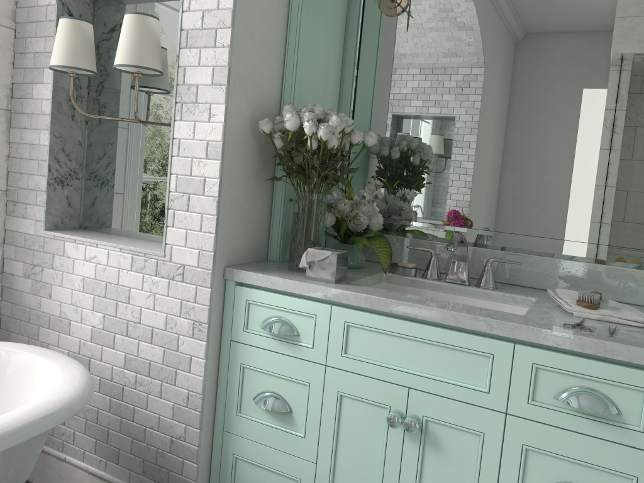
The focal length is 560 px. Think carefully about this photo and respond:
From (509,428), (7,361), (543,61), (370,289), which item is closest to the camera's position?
(509,428)

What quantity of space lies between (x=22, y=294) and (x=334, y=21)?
6.15 ft

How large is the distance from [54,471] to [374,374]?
1619 mm

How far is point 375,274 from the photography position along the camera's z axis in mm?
2249

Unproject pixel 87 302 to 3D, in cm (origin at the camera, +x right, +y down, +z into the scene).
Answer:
(-99, 35, 234)

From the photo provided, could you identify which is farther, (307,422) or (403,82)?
(403,82)

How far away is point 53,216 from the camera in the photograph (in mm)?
2480

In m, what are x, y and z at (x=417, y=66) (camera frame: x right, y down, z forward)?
(0.42, -0.67, 2.48)

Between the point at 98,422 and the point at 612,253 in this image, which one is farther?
the point at 98,422

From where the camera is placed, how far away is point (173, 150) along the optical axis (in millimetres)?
2103

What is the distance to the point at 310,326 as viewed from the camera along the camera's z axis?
1942mm

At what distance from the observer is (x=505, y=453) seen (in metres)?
1.64

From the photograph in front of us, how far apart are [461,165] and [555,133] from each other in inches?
15.3

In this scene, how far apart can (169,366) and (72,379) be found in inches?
14.5

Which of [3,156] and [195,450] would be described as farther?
[3,156]

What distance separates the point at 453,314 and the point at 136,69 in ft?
5.01

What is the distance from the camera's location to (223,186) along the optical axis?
2033 millimetres

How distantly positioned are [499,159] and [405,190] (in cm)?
43

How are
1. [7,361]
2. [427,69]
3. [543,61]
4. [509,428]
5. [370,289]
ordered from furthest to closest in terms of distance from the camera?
[427,69]
[543,61]
[7,361]
[370,289]
[509,428]

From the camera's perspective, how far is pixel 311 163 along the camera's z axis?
2.04 meters

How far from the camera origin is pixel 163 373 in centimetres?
215

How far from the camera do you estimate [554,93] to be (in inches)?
87.6

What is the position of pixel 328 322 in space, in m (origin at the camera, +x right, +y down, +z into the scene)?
(0.02, 0.36, 1.90)
